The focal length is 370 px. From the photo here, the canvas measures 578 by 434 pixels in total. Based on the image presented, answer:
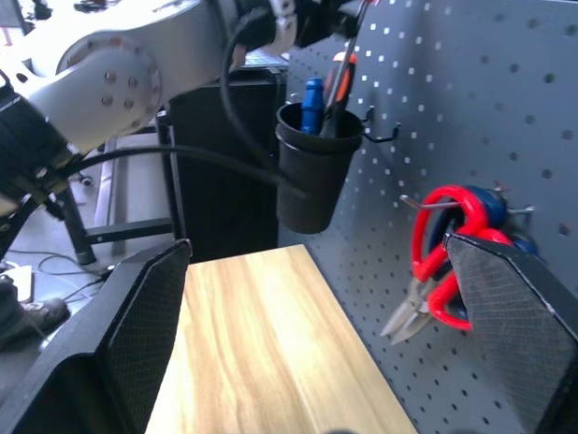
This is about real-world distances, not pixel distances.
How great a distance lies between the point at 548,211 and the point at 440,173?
9.1 cm

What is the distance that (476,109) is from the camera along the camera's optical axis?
252mm

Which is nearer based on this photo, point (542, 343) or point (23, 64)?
point (542, 343)

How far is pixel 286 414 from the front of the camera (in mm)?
388

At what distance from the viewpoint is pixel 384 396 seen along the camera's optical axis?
41.3cm

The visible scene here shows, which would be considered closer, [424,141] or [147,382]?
[147,382]

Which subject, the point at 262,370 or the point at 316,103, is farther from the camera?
the point at 262,370

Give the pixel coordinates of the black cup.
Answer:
(313,172)

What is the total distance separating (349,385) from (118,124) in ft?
1.200

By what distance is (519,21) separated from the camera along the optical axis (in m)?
0.214

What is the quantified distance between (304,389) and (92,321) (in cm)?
39.6

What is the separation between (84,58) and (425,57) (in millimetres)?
243

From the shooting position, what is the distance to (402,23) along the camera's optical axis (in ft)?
1.028

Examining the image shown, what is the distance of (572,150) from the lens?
0.644ft

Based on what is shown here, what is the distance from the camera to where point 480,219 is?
0.215 m

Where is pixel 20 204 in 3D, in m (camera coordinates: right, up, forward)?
(-0.152, 0.007, 0.205)

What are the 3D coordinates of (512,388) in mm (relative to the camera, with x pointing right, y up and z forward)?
(47, -36, 77)

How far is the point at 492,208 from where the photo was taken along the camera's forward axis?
218 millimetres
